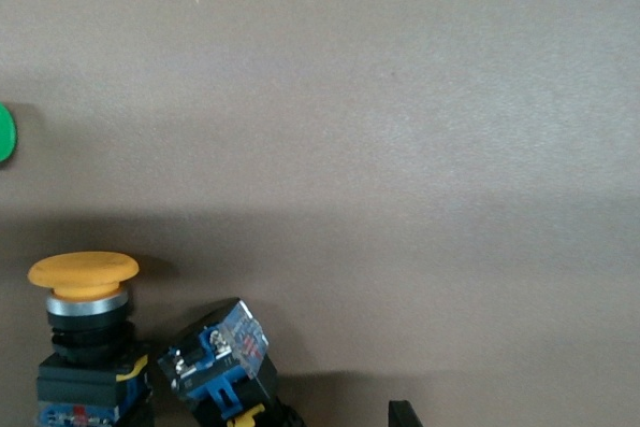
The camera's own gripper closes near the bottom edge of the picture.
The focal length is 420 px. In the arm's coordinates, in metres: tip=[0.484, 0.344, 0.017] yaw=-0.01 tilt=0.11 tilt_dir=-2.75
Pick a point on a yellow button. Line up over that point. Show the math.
Yellow button: pixel (248, 413)
Where the gripper would land: (271, 411)
Gap right in the picture ≈ -0.006 m
Gap up in the picture ≈ 0.007 m
Picture right, in the arm's axes = (cos(yaw), sin(yaw)) = (cos(-0.01), sin(-0.01)) = (1.000, -0.010)
Picture up, in the arm's axes = (-sin(yaw), cos(yaw)) = (0.010, 1.000)
Move = gap right · picture right + gap up · picture up = -0.006 · (1.000, -0.010) + 0.007 · (0.010, 1.000) = (-0.006, 0.007) m
Goal = tip + move = (0.484, 0.344) + (-0.006, 0.007) = (0.478, 0.351) m
Distance to move = √((-0.006)² + 0.007²) = 0.009 m
Already lined up (within 0.02 m)? 0.009 < 0.02, so yes
